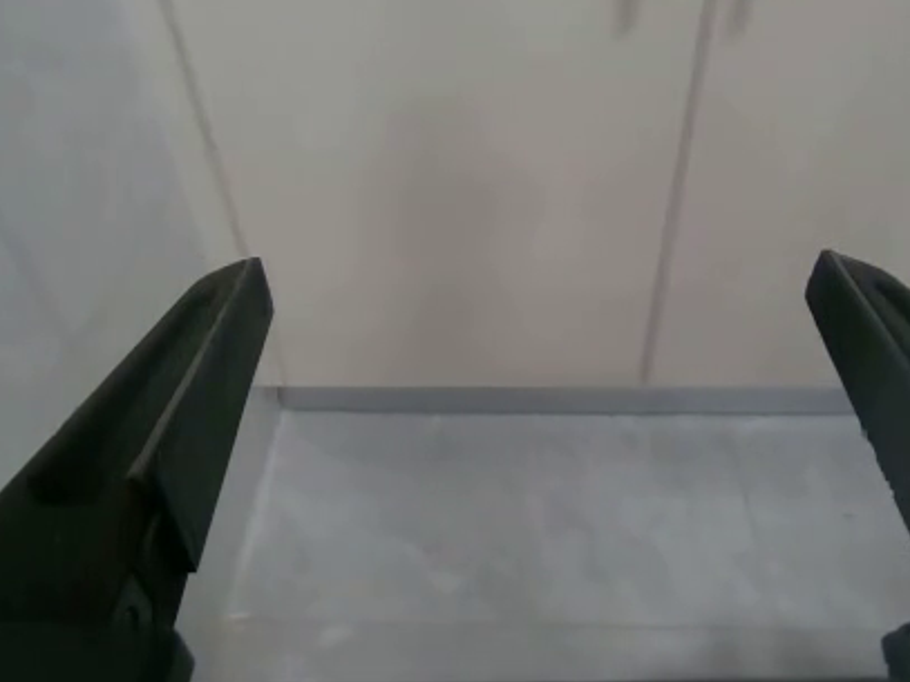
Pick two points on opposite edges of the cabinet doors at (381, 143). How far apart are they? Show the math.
True span: about 37.6 cm
Opposite edges: (220, 143), (678, 143)
Span in the image = 678 - 220 = 458 px
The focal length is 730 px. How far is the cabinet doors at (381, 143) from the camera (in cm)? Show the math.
Distance = focal length * true span / span in the image = 730 * 37.6 / 458 = 59.9 cm
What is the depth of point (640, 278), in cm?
68.9
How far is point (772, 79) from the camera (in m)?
0.557
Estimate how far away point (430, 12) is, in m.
0.521
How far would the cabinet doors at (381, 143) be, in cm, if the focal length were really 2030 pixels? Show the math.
Distance = focal length * true span / span in the image = 2030 * 37.6 / 458 = 166.7 cm
